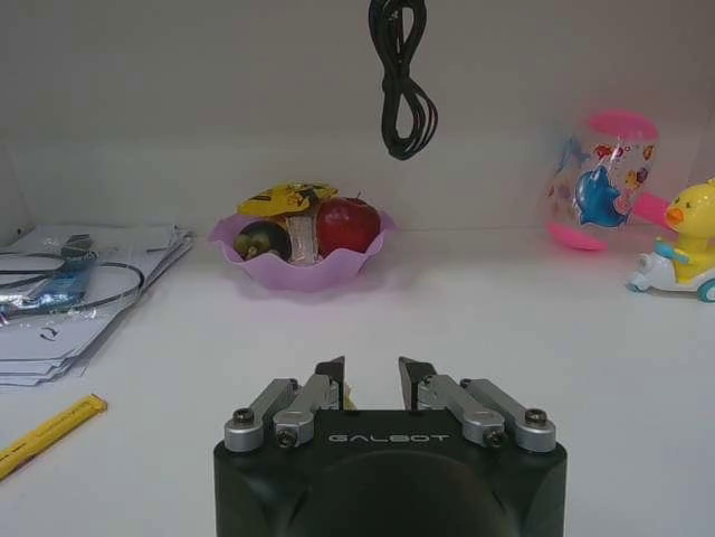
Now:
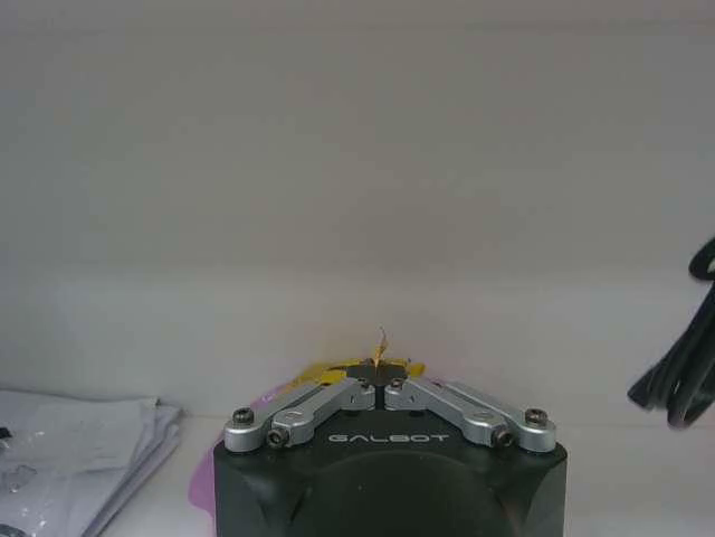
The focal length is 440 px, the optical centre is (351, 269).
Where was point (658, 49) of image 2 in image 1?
out of view
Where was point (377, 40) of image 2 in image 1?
out of view
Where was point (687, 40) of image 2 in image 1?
out of view
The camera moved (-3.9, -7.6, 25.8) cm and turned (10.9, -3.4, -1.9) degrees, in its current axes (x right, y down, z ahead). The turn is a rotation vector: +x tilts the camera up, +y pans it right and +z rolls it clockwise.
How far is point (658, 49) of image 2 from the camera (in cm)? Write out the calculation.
Match in image 1: out of view, so can't triangulate
Depth ≈ 34.0 cm
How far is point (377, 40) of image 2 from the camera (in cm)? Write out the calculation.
Match in image 1: out of view, so can't triangulate
Depth ≈ 35.0 cm
